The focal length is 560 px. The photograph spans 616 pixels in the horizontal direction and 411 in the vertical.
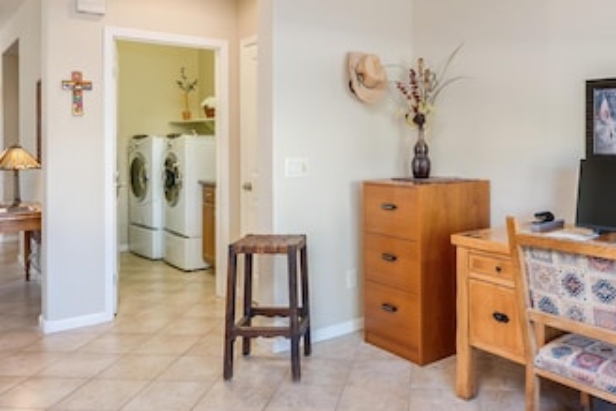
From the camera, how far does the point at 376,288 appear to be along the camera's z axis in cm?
346

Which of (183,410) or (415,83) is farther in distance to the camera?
(415,83)

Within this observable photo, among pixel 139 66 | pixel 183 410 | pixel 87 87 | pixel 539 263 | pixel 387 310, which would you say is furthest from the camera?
pixel 139 66

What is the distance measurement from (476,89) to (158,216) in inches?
157

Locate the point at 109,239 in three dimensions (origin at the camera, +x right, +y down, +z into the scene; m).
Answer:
(-1.34, 0.20, 4.23)

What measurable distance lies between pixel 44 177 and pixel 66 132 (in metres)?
0.32

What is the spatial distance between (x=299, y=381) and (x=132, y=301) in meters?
2.17

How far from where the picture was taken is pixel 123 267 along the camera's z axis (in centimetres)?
614

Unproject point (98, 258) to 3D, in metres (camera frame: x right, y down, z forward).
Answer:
(-1.40, 0.33, 4.20)

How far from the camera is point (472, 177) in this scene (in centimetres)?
348

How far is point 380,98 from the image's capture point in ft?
12.1

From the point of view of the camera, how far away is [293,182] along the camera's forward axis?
3488 mm

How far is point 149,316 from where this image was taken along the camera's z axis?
4.37m

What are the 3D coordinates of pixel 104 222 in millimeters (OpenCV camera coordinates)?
(-1370, 86, 4187)

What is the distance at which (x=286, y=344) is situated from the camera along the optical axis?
359cm

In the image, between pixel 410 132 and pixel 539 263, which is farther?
pixel 410 132

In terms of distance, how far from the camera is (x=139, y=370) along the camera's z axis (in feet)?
11.1

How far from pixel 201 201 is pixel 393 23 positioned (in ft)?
9.19

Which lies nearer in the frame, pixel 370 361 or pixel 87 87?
pixel 370 361

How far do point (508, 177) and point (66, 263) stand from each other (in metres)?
2.94

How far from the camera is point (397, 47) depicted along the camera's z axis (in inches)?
149

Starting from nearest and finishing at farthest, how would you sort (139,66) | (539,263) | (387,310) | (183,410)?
(539,263), (183,410), (387,310), (139,66)

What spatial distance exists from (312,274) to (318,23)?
157 centimetres
